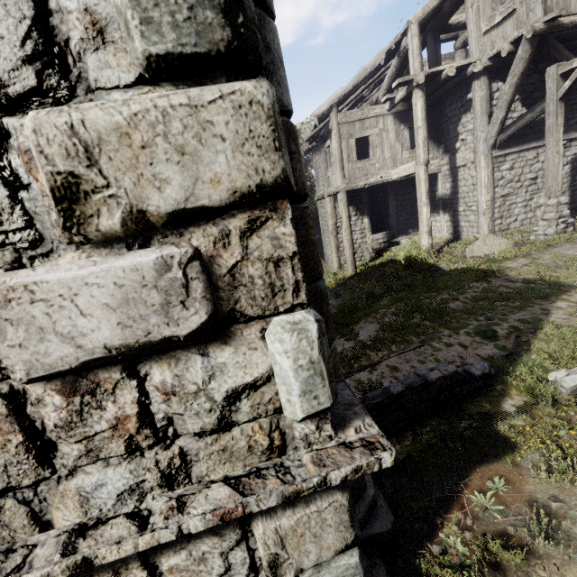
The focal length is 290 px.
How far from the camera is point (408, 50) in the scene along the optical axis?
10.0m

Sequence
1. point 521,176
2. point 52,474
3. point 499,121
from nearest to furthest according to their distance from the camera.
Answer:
point 52,474 < point 499,121 < point 521,176

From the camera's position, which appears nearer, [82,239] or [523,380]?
[82,239]

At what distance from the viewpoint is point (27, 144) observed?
1284mm

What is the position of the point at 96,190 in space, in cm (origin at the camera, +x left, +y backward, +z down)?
(87, -131, -44)

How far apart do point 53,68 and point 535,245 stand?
1053cm

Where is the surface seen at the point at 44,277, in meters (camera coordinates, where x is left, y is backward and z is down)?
(1.14, -1.35, -0.05)

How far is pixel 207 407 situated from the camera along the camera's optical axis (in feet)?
5.58

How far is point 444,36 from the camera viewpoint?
1368cm

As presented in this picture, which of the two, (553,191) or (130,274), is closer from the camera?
(130,274)

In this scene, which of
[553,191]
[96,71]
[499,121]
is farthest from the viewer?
[499,121]

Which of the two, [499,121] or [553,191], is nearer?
[553,191]

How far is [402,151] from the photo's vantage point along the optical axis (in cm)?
1291

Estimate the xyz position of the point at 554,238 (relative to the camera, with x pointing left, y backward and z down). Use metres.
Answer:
(-7.35, -7.96, -1.38)

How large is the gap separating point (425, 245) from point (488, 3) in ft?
25.5

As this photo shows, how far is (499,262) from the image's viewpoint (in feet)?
26.3

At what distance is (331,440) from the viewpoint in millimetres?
1906

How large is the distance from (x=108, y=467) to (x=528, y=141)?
47.9ft

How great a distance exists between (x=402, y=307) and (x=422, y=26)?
37.6 feet

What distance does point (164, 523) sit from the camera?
159 cm

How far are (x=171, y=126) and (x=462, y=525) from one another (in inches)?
163

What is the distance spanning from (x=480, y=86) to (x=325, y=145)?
21.5 ft

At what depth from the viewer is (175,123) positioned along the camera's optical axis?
1322 mm
